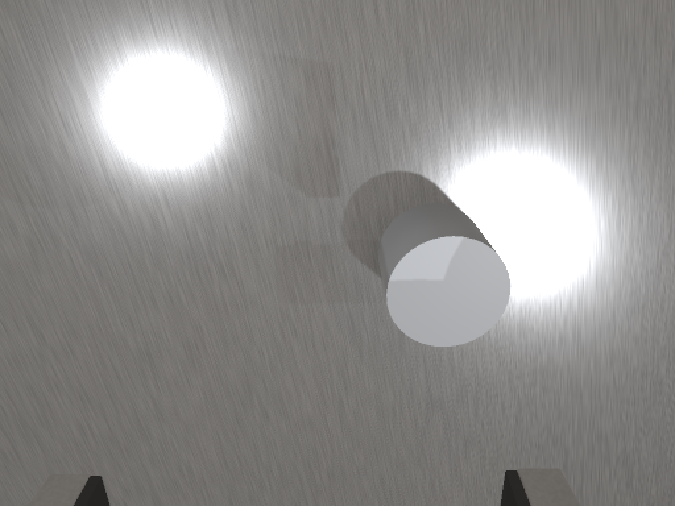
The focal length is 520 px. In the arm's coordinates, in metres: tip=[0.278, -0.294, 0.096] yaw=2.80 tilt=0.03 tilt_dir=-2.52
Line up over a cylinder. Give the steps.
Cylinder: at (442, 276)
Spot straight below the gripper: (318, 277)
Offset right in the image: about 0.041 m
Offset up in the image: about 0.014 m
Image right, in the arm's axes = (cos(yaw), sin(yaw)) = (cos(2.80), sin(2.80)) = (-0.942, 0.335)
Image up, in the arm's axes = (-sin(yaw), cos(yaw)) = (-0.335, -0.942)
Move = offset right * image right + offset up * image up = 0.041 * (-0.942, 0.335) + 0.014 * (-0.335, -0.942) = (-0.043, 0.001) m
Goal = tip + move = (0.278, -0.294) + (-0.043, 0.001) = (0.235, -0.293) m
Distance to move = sqrt((-0.043)^2 + 0.001^2) = 0.043 m
Lined up to begin with (within 0.02 m)? 0.043 >= 0.02, so no
